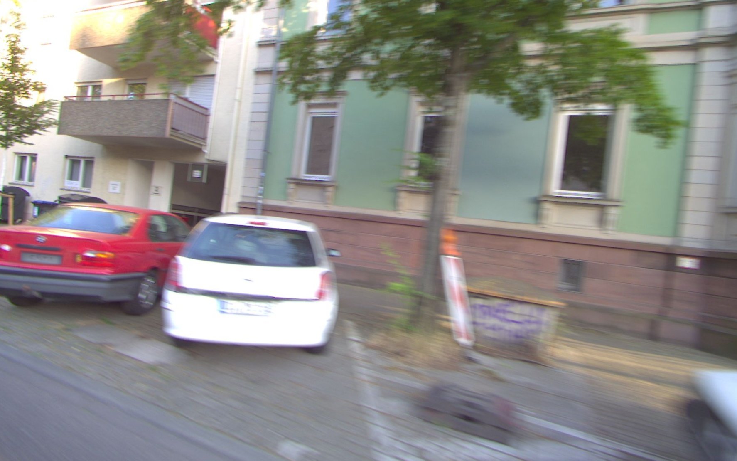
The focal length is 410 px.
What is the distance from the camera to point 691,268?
7.67m

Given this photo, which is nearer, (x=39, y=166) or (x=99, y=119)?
(x=99, y=119)

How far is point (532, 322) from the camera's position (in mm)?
5400

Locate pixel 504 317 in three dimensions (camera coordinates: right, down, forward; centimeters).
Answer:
(184, 113, 552)

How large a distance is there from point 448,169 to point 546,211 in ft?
14.5

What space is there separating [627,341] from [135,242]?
8.28 meters

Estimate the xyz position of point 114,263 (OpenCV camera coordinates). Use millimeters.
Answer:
(-2948, 370, 4767)

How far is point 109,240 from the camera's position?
487 centimetres

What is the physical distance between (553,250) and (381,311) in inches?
158

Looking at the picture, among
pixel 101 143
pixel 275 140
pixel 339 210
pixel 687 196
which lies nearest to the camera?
pixel 687 196

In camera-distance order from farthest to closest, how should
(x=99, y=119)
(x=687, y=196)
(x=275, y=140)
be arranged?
(x=99, y=119)
(x=275, y=140)
(x=687, y=196)

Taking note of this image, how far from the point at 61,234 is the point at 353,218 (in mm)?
6771

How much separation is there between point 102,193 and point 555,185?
15.0m

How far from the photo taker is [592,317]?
820 centimetres

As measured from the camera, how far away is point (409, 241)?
1010 cm

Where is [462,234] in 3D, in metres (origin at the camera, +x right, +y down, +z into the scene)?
(2.19, 0.09, 9.55)

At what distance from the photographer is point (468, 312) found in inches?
223

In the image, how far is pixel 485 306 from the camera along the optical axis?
5.60 m

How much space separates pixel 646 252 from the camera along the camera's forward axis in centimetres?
807

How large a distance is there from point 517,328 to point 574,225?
165 inches

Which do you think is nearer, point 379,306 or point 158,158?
point 379,306

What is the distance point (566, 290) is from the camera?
8.79m
